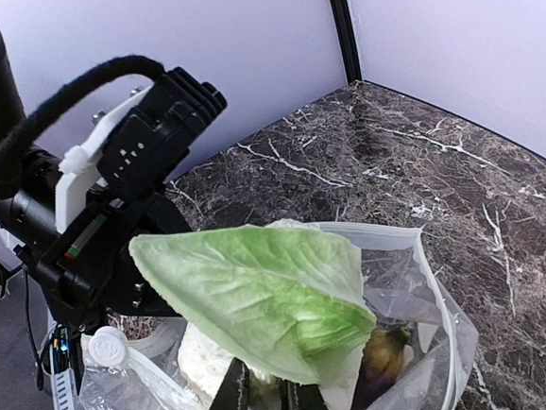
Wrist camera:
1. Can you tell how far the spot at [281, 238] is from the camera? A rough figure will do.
4 inches.
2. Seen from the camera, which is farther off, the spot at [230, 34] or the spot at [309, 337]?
The spot at [230, 34].
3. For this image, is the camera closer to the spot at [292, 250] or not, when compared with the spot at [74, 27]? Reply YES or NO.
YES.
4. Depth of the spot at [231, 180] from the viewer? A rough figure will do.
23 inches.
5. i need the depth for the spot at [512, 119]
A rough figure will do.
18 inches.
